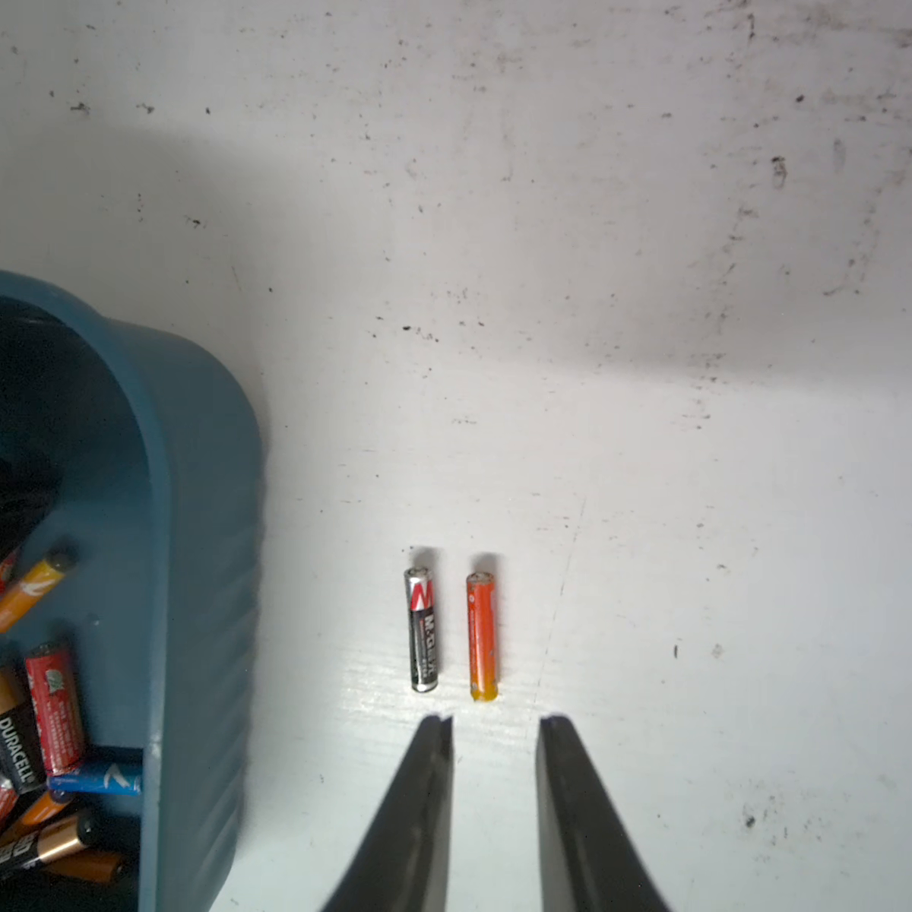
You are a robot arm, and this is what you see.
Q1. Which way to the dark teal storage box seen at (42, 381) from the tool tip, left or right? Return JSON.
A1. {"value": "left"}

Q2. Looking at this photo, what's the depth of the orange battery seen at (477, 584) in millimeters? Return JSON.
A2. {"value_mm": 181}

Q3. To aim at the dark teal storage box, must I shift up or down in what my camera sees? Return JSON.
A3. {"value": "up"}

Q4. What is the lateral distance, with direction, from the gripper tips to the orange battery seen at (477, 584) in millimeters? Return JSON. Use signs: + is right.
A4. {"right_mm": -2}

